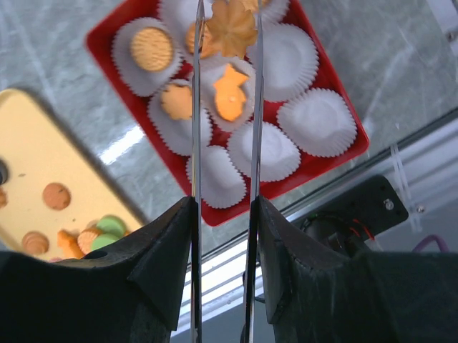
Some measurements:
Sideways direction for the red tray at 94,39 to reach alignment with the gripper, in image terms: right.
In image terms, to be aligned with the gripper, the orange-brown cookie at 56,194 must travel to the right.
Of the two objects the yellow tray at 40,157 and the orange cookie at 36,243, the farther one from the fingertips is the orange cookie.
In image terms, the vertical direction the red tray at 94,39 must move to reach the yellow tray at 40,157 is down.
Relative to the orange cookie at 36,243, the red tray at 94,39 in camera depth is closer.
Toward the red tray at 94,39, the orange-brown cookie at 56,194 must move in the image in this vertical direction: up.
